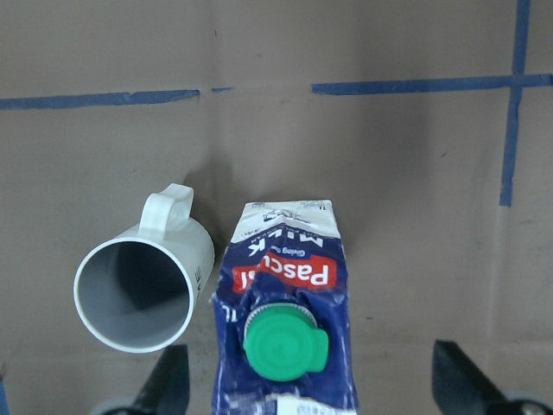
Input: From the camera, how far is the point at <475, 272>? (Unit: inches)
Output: 14.3 inches
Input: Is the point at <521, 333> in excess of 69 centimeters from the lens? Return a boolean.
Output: false
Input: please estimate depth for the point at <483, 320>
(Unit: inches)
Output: 14.7 inches
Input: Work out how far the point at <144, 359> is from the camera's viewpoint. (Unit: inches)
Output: 15.4 inches
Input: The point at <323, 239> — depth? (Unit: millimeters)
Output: 226 millimeters
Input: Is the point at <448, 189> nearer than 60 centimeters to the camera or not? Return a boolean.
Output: true
